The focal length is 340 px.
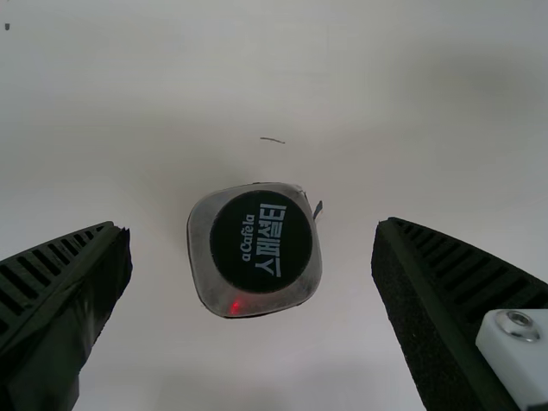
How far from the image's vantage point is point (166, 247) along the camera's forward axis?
0.912 feet

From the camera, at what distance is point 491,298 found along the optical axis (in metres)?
0.075

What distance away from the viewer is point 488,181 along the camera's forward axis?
1.043 ft

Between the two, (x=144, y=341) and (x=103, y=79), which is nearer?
(x=144, y=341)

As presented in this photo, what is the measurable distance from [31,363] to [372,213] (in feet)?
0.896

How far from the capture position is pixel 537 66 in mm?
347

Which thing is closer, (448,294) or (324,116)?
(448,294)

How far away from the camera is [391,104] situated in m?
0.322

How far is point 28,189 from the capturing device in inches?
10.82

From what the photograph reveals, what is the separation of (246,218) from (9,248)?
24.6 cm

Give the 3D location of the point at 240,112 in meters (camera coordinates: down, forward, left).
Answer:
(-0.084, 0.305, 0.031)

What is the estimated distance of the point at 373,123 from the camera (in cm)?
31.7

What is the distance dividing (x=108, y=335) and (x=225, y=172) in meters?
0.160

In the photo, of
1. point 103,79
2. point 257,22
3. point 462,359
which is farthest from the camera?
point 257,22

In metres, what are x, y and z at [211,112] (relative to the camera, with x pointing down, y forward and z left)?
(-0.084, 0.302, 0.057)

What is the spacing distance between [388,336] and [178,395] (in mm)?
176

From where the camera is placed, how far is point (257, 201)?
0.418 ft

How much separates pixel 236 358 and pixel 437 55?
13.56 inches

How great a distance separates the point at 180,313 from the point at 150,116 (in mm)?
171

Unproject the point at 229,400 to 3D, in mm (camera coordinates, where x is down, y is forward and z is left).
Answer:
(152, 263, 35)

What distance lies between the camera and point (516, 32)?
1.156 ft

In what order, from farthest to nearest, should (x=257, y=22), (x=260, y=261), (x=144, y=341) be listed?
(x=257, y=22) → (x=144, y=341) → (x=260, y=261)

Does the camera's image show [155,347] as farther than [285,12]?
No
